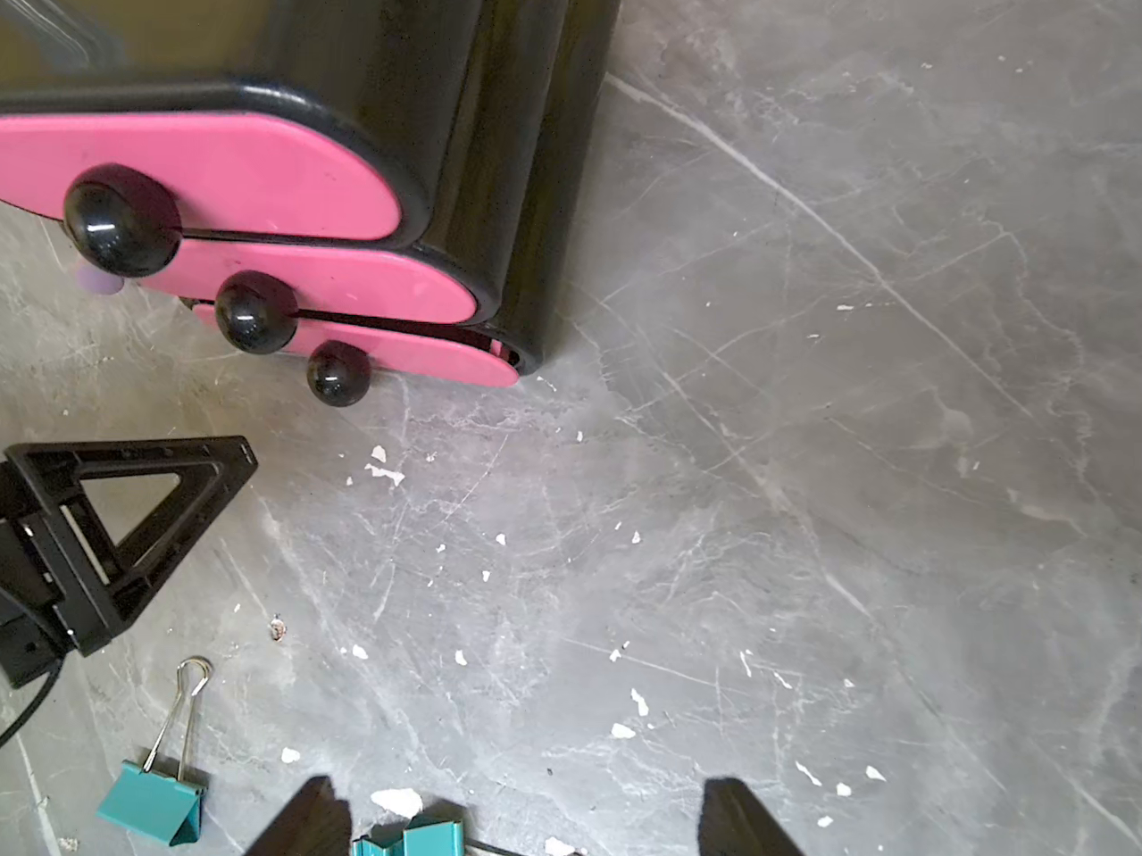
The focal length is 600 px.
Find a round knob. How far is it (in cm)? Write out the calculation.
Pixel: (122, 211)
Edge pixels: (99, 268), (145, 175)
Apparent span = √((145 - 99)² + (268 - 175)²) = 104 px
Real span ≈ 3.0 cm
Distance = focal length · real span / apparent span = 600 · 3.0 / 104 = 17.3 cm
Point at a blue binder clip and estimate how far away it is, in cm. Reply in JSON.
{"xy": [152, 803], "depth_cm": 30.8}
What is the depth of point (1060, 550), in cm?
23.0
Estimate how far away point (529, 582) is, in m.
0.286
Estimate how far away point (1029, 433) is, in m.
0.240
